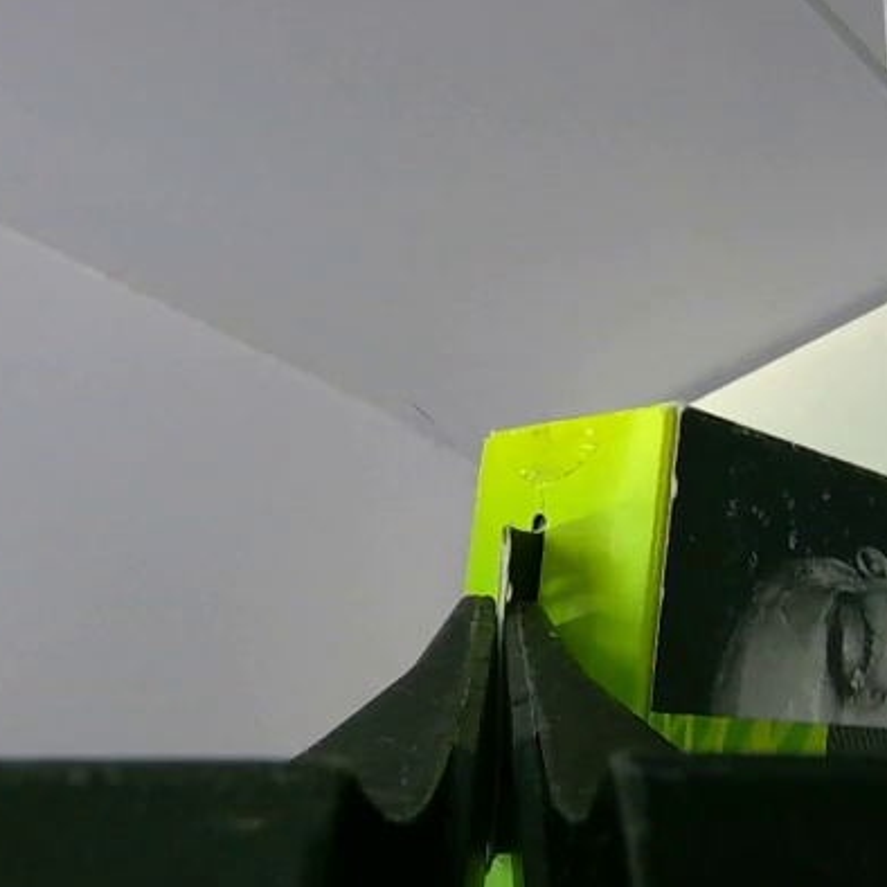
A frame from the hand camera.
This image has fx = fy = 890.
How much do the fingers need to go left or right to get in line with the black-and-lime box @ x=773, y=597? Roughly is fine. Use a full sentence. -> The lateral move that lines the hand up with the black-and-lime box @ x=773, y=597 is 5cm to the right.
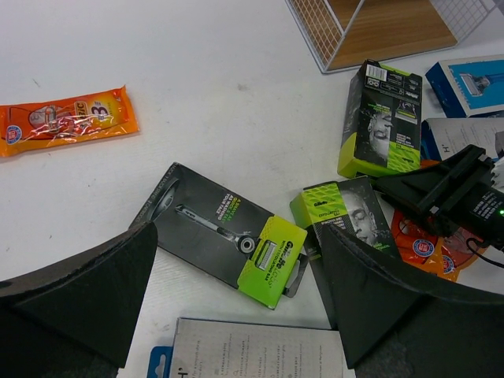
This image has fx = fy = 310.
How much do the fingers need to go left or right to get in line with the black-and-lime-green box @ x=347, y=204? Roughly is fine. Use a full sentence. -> The lateral move that lines the hand up with the black-and-lime-green box @ x=347, y=204 is 12cm to the right.
